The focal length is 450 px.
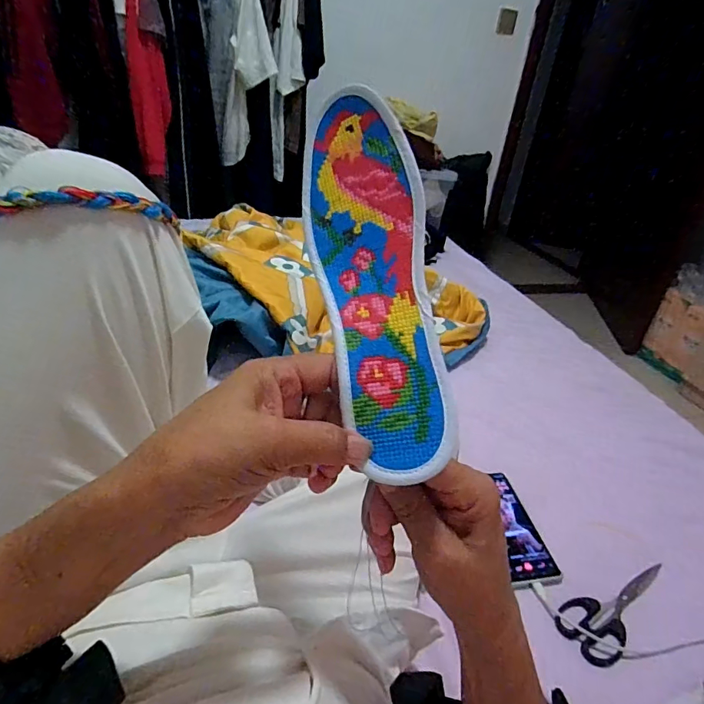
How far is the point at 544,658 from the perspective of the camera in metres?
0.487

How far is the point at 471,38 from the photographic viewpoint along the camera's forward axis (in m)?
2.134

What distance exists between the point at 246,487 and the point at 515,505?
526mm

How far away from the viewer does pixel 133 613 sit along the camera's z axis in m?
0.300

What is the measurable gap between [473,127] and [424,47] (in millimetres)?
438

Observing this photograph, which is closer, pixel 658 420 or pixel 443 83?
pixel 658 420

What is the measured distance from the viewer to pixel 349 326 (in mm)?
260

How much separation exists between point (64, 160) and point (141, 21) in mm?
1458

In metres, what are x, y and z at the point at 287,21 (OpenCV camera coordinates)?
(-0.218, -1.110, 1.529)

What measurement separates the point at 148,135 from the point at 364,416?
1638 millimetres

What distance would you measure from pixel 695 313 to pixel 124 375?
242.9 cm

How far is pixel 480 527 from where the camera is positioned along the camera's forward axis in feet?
0.813

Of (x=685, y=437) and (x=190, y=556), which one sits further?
(x=685, y=437)

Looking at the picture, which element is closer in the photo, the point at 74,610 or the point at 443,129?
the point at 74,610

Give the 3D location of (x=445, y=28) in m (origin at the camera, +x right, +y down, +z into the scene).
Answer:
(0.438, -1.515, 2.131)

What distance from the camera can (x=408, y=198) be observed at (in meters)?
0.273

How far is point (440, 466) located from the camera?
0.749 ft

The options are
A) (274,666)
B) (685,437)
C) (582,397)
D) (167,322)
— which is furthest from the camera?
(582,397)

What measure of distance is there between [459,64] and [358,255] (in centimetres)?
240.5

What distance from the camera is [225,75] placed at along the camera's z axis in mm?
1656

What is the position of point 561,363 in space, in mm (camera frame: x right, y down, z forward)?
(449, 24, 975)

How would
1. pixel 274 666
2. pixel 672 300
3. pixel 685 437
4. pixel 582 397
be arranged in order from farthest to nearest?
pixel 672 300
pixel 582 397
pixel 685 437
pixel 274 666

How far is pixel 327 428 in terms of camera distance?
22.0 cm
